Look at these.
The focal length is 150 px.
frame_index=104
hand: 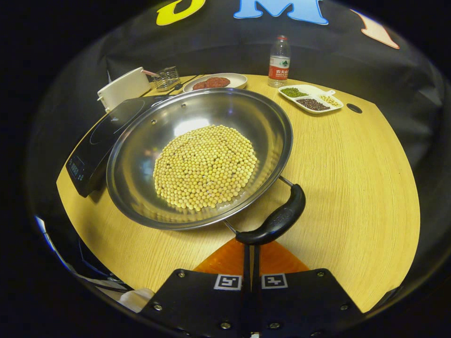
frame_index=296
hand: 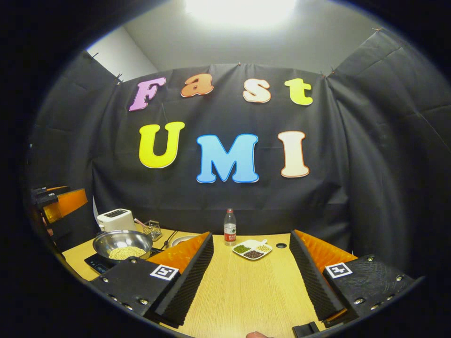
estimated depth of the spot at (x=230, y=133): 0.85 m
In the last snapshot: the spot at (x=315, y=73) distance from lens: 0.79 m
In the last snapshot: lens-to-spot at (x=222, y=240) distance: 0.74 m
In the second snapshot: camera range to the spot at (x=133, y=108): 0.92 m
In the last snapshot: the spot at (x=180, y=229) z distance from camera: 0.85 m
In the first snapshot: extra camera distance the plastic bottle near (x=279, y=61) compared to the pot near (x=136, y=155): 0.07 m
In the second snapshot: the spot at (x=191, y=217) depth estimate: 0.85 m
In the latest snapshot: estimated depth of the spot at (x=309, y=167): 0.76 m
